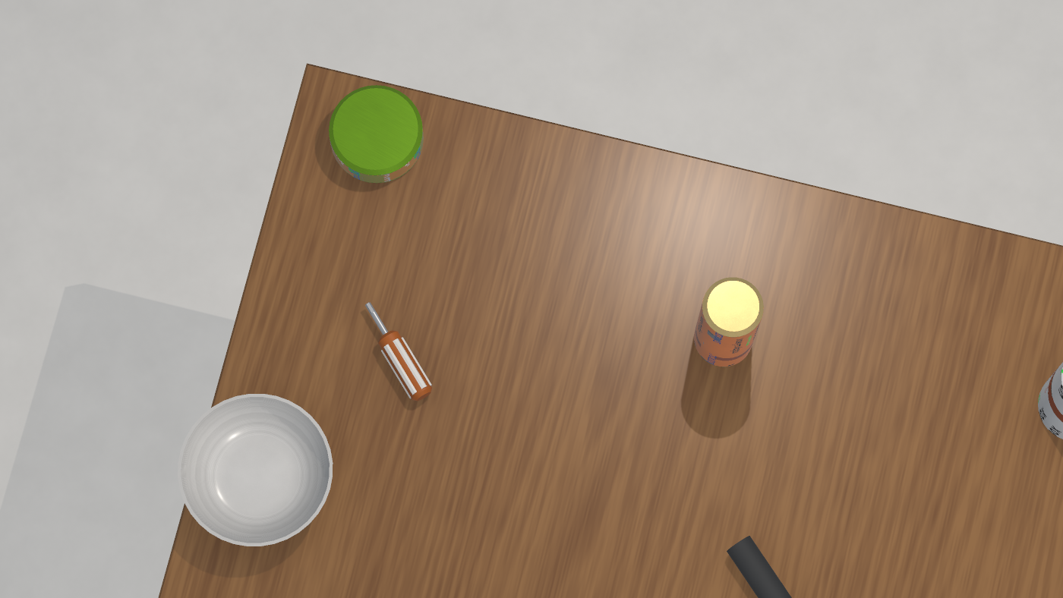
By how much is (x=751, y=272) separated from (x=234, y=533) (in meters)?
0.522

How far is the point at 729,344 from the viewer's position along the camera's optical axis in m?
2.702

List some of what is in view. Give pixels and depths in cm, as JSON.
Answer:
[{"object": "screwdriver", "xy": [402, 360], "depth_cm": 277.5}]

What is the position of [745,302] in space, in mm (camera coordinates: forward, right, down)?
(2674, 185, 3)

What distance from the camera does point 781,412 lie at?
2.789 meters

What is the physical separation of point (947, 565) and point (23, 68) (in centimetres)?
131.9

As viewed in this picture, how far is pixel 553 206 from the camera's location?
9.286 ft

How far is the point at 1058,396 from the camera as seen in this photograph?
2689 mm

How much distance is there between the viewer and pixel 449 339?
2.802 metres

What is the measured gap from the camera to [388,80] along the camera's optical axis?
3528 millimetres

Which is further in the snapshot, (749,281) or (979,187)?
(979,187)

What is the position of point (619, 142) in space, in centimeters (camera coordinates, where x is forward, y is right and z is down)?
(284.4, 8.1, -14.4)

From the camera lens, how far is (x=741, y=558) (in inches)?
107.67

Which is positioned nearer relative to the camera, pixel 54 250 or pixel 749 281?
pixel 749 281

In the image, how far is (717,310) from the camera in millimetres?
2672

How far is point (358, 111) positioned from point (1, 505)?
2.753 ft

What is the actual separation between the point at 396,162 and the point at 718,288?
331 mm

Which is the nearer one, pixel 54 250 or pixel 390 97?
pixel 390 97
